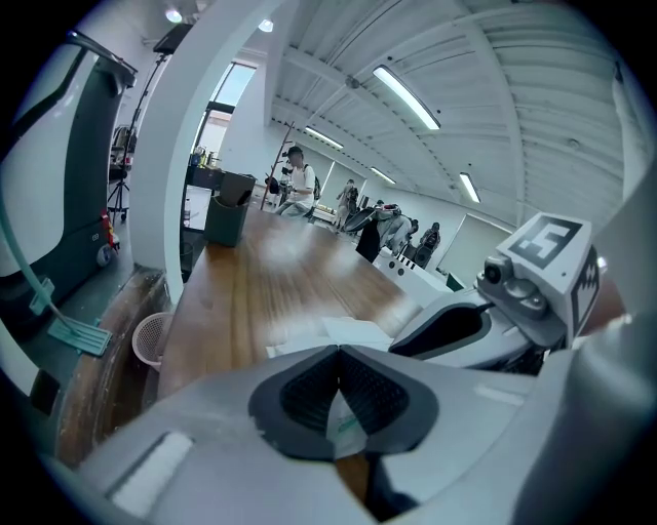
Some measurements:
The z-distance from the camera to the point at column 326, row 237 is 0.78 meters.
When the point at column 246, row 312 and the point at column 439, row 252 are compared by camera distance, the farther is the point at column 439, row 252.
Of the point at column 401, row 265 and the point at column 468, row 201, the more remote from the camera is the point at column 468, row 201.
